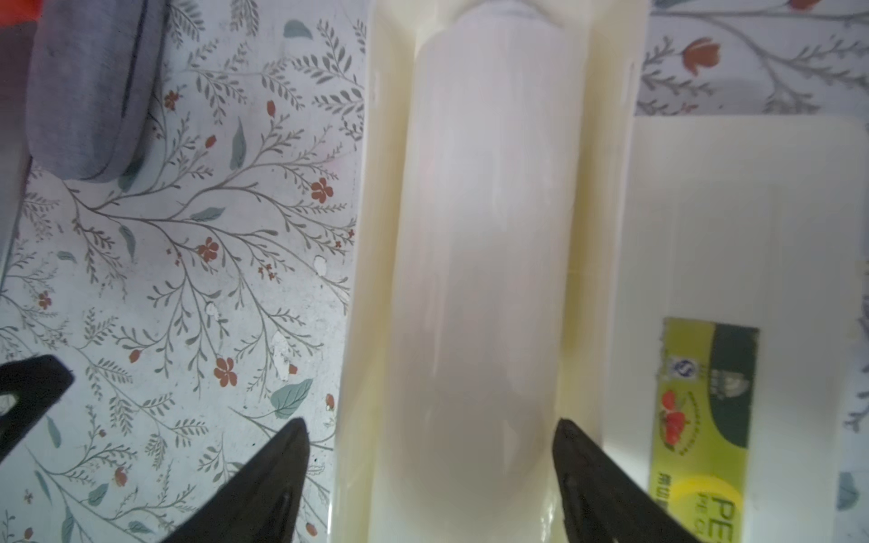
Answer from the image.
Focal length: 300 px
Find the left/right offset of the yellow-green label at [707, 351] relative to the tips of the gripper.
right: 0.098 meters

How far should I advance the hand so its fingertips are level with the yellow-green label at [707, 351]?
approx. 0.023 meters

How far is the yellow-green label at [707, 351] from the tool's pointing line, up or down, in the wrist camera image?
up: 0.014 meters

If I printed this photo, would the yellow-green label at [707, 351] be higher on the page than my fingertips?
yes

